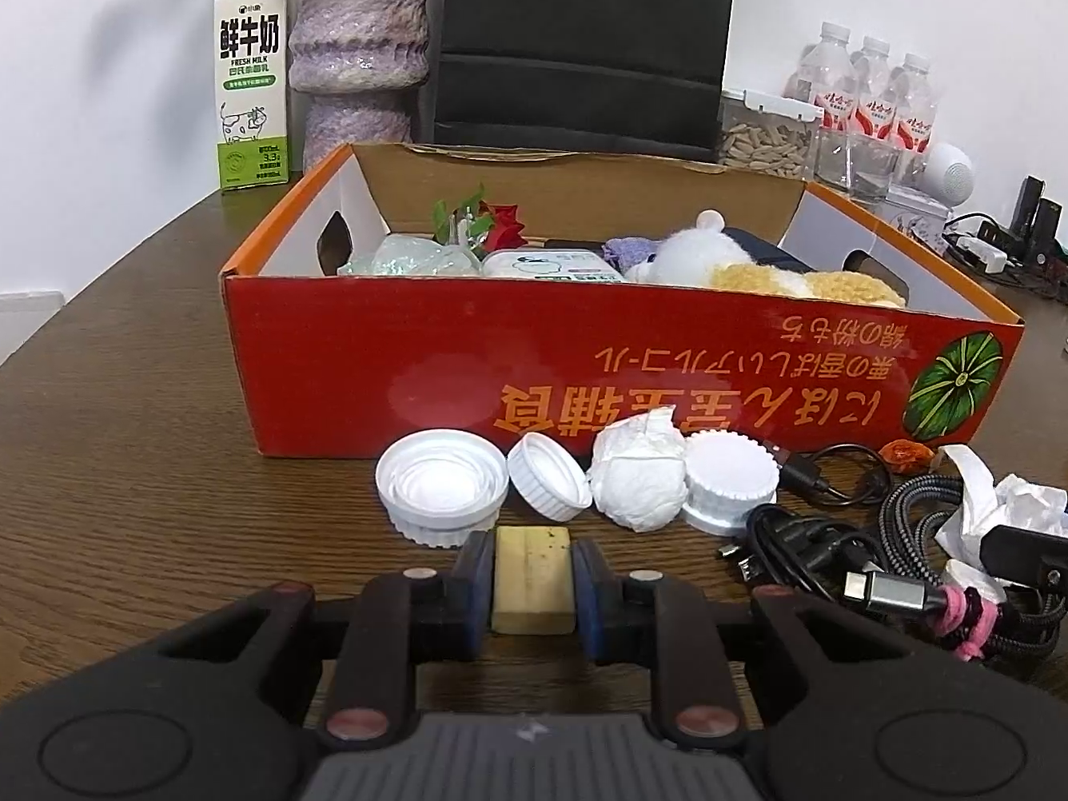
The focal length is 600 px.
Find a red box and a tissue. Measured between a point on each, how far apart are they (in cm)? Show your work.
Red box: pixel (346, 367), depth ≈ 18.2 cm
Tissue: pixel (639, 453), depth ≈ 18.9 cm
Offset in the image plane ≈ 9.7 cm
Depth offset = 18.9 − 18.2 = 0.7 cm
Total distance = √(offset in the image plane² + depth offset²) = √(9.7² + 0.7²) = 9.7 cm
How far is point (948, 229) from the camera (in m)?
0.616
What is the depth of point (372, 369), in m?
0.184
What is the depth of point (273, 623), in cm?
7.9
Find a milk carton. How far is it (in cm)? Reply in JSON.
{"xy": [253, 2], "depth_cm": 42.0}
